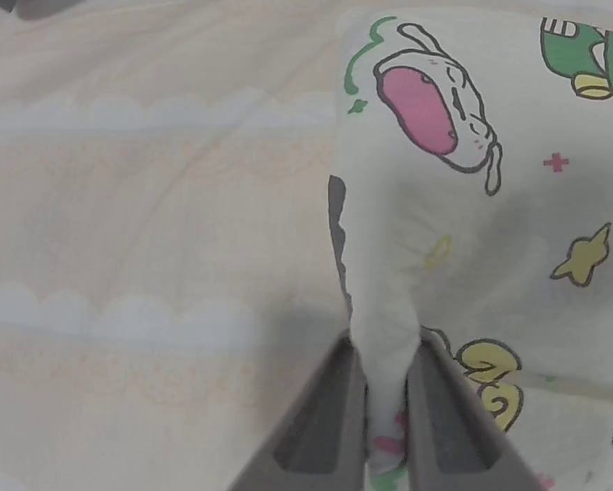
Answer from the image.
* **depth at the point at (114, 333):** 12.4cm
* **the point at (112, 68) range from camera:** 14.0cm
* **camera depth of the point at (203, 329):** 12.2cm
* **depth to the point at (283, 196):** 12.7cm
* **camera-to-point at (183, 150) distance:** 13.2cm
* **dist the point at (112, 68) to the point at (244, 174):** 8.1cm
* **range to the point at (244, 174):** 12.9cm
* **dist the point at (301, 295) to the point at (114, 333):** 6.6cm
